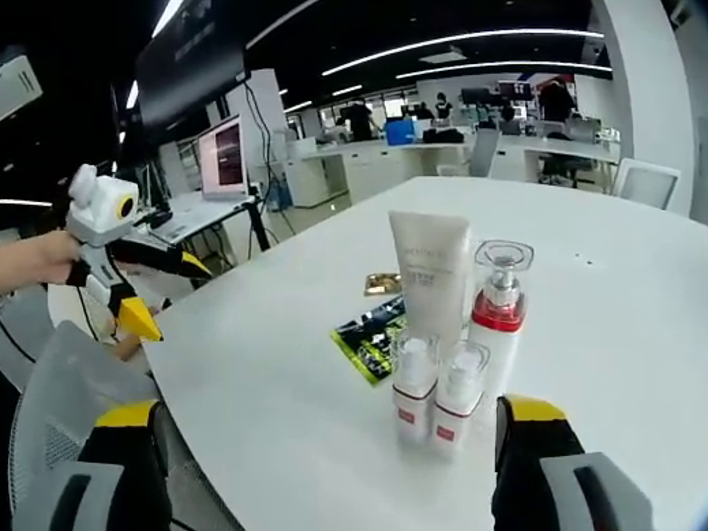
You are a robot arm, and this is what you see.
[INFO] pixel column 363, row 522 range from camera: 0.16 m
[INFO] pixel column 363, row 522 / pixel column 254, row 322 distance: 0.35 m
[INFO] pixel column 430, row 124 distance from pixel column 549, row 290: 3.09 m
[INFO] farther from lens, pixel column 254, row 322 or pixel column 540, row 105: Pixel column 540, row 105
